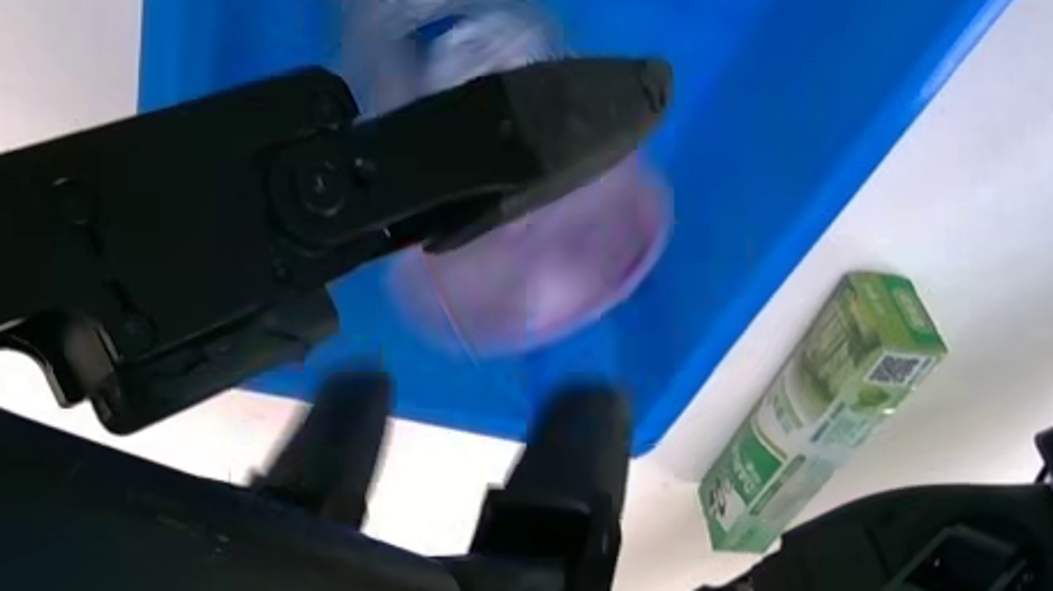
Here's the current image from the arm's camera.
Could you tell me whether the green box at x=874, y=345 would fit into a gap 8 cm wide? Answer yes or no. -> yes
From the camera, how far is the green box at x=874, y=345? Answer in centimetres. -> 29.4 cm
